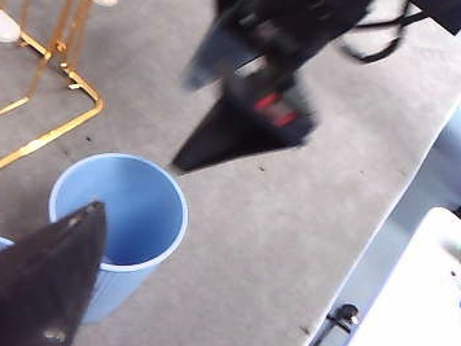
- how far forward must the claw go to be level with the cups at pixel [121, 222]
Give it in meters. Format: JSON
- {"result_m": 0.254}
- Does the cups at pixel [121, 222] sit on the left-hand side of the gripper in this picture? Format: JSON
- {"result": true}
